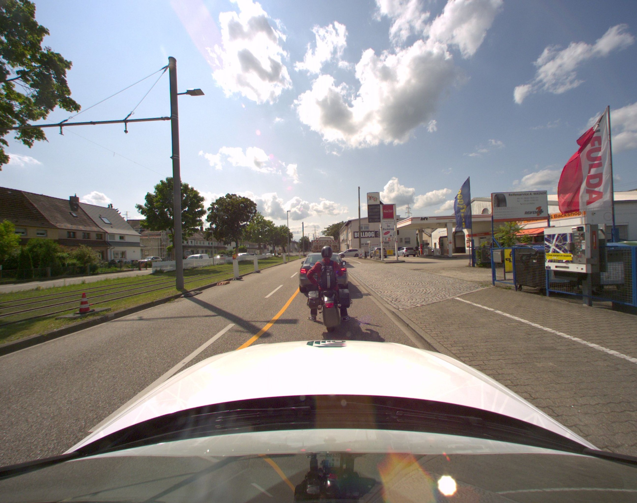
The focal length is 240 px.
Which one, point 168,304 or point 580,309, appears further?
point 168,304

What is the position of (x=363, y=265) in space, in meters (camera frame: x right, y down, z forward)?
(3.70, 1.40, 21.73)

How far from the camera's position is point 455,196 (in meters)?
16.8

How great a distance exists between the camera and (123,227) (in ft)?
137

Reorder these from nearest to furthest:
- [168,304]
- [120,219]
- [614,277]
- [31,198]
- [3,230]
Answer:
[614,277]
[168,304]
[3,230]
[31,198]
[120,219]

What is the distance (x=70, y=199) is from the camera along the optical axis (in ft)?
118

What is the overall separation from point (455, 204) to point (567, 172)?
26.4ft

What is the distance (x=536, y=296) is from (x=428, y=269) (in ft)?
28.8

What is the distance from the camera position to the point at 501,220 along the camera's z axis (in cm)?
826

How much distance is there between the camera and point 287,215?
137 ft

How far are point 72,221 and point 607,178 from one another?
168ft

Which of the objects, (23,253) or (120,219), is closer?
(23,253)

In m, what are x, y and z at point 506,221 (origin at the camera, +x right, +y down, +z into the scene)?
(6.34, -0.98, 8.24)

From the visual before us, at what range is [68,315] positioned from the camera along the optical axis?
235 inches

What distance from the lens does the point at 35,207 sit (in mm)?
29832

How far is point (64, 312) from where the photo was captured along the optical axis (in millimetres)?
6981

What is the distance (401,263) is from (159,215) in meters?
23.2

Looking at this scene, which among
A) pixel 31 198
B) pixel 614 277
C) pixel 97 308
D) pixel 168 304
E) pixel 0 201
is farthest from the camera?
pixel 31 198

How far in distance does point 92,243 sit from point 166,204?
69.0 ft

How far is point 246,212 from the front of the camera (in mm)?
42793

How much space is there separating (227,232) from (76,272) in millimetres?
17857

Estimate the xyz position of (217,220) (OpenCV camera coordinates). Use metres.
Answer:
(-19.51, -5.34, 44.26)

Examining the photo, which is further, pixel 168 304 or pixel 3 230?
pixel 3 230
